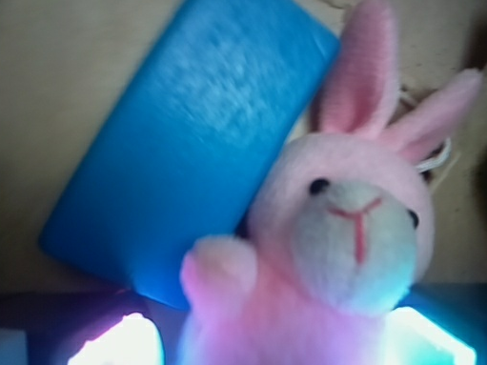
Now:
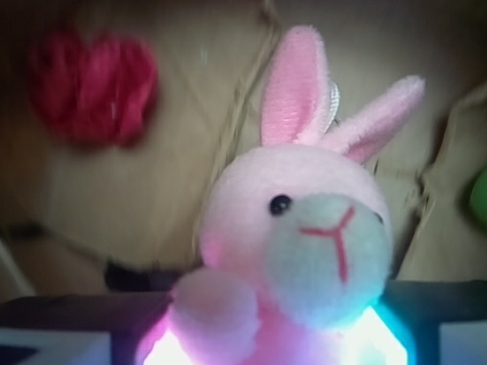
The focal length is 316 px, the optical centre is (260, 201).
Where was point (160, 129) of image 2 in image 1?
out of view
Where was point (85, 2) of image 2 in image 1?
out of view
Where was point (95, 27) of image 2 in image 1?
out of view
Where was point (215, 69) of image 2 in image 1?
out of view
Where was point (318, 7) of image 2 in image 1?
out of view
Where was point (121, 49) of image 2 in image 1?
out of view
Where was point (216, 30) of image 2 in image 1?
out of view
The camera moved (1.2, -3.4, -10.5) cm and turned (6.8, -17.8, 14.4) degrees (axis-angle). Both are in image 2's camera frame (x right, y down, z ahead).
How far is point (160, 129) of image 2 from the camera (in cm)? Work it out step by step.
Same point in image 1: out of view, so can't triangulate
Estimated depth ≈ 16.2 cm
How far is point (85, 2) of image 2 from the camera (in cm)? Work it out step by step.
Same point in image 1: out of view, so can't triangulate
Estimated depth ≈ 16.2 cm
